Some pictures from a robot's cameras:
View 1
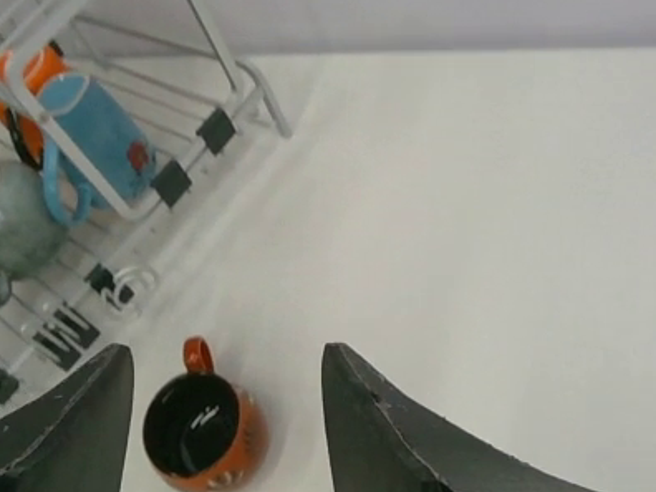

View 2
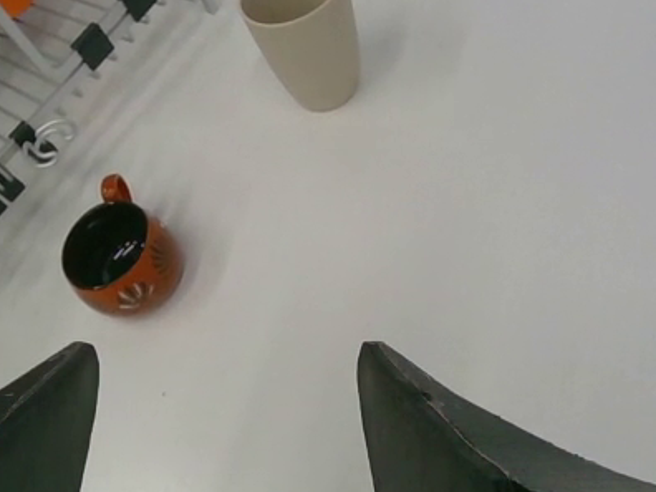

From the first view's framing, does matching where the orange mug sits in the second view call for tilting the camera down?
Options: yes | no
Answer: yes
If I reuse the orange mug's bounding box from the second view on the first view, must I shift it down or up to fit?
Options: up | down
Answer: down
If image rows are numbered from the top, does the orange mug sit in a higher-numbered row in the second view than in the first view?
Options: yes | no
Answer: no
